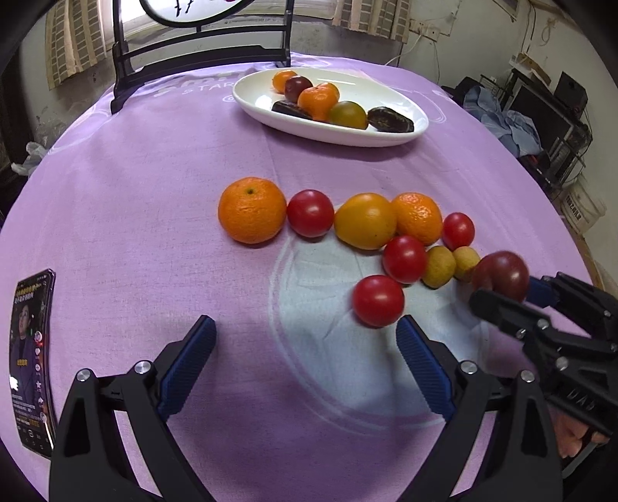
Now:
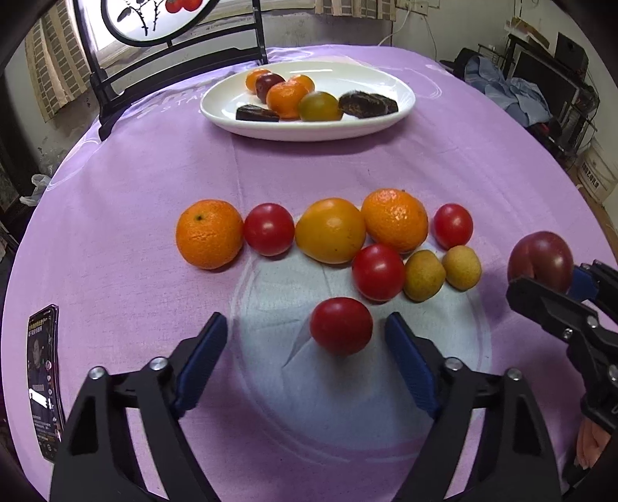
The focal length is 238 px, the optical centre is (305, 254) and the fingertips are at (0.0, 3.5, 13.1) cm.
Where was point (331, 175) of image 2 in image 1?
[356, 176]
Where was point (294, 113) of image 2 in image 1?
[323, 117]
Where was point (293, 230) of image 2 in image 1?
[333, 217]
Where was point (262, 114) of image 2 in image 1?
[299, 111]
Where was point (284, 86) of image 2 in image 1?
[318, 90]
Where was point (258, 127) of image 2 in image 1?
[297, 122]
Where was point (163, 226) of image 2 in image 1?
[192, 199]
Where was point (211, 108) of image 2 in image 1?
[246, 97]
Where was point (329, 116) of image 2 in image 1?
[358, 125]
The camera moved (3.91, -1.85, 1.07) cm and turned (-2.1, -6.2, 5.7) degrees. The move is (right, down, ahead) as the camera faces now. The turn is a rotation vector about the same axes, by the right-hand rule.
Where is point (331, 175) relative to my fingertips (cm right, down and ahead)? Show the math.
In image 1: (356, 176)
Lens distortion: small
With the camera's turn undone = (356, 176) rotated by (2.1, 6.2, -5.7) degrees = (376, 158)
Shift in x = 376 - 331 = 45 px
Pixels from centre = 376 - 305 = 71 px
Depth = (focal length * move right - pixels from centre * move ahead) / shift = (238 * 3.91 - 71 * 1.07) / 45 = (930.58 - 75.97) / 45 = 854.61 / 45 = 19.0 cm
Right of the camera: about 2.2 cm
Down from the camera: about -6.6 cm
Offset = (right, down, depth) - fingertips = (2.2, -6.6, 19.0) - (0.0, 3.5, 13.1) = (2.2, -10.1, 5.9) cm
Is that point where the fingertips would close? no
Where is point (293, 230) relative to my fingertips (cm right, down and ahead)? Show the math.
In image 1: (333, 217)
Lens distortion: small
With the camera's turn undone = (333, 217) rotated by (2.1, 6.2, -5.7) degrees = (355, 203)
Shift in x = 355 - 293 = 62 px
Pixels from centre = 355 - 305 = 50 px
Depth = (focal length * move right - pixels from centre * move ahead) / shift = (238 * 3.91 - 50 * 1.07) / 62 = (930.58 - 53.5) / 62 = 877.08 / 62 = 14.1 cm
Right of the camera = (x - centre x) * depth / focal length = (293 - 305) * 14.1 / 238 = -0.7 cm
Down from the camera = (y - centre y) * depth / focal length = (230 - 254) * 14.1 / 238 = -1.4 cm
Offset = (right, down, depth) - fingertips = (-0.7, -1.4, 14.1) - (0.0, 3.5, 13.1) = (-0.7, -4.9, 1.0) cm
Is that point where the fingertips would close? no
